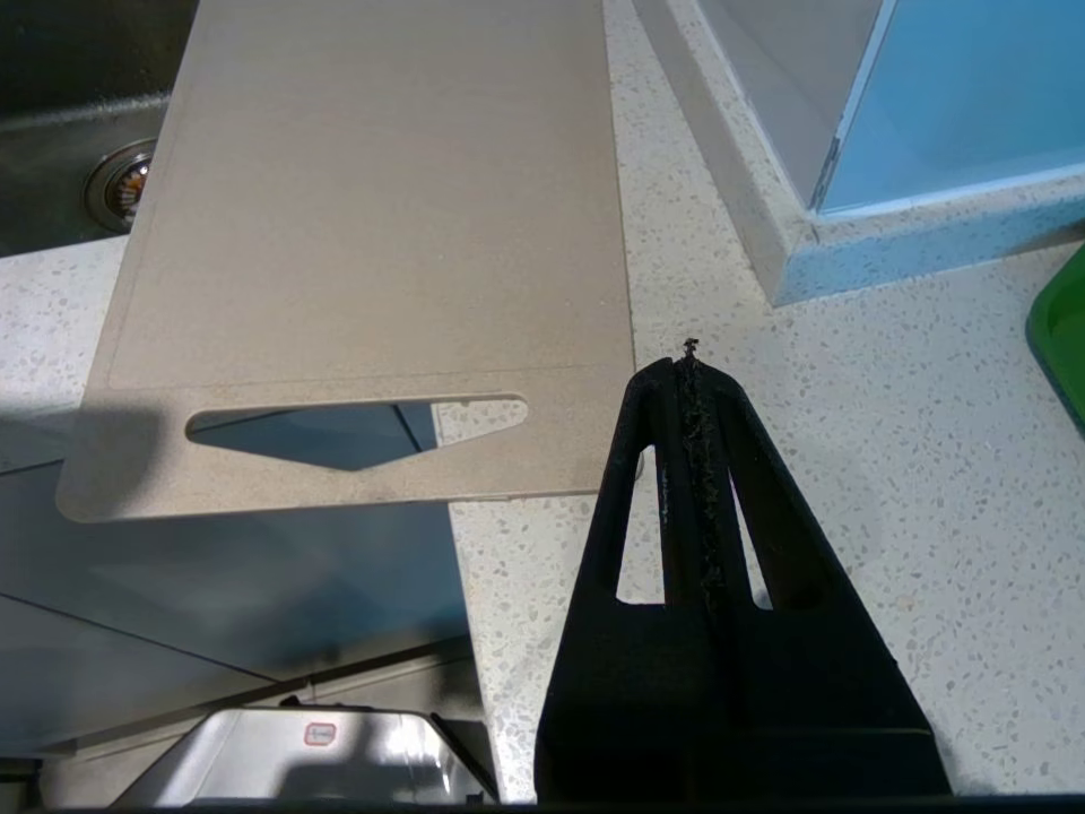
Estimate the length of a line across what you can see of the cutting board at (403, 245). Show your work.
Physical size: about 25.0 cm
Endpoints: (123, 262), (621, 233)
Apparent size = sqrt((621 - 123)^2 + (262 - 233)^2) = 499 px
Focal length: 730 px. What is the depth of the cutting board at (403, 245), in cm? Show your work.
Distance from the camera = focal length * physical size / apparent size = 730 * 25.0 / 499 = 36.6 cm
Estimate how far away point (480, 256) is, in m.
0.37
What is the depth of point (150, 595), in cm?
58.2
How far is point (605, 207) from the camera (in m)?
0.38
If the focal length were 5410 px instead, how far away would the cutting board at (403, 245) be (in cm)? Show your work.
Distance from the camera = focal length * physical size / apparent size = 5410 * 25.0 / 499 = 271.0 cm
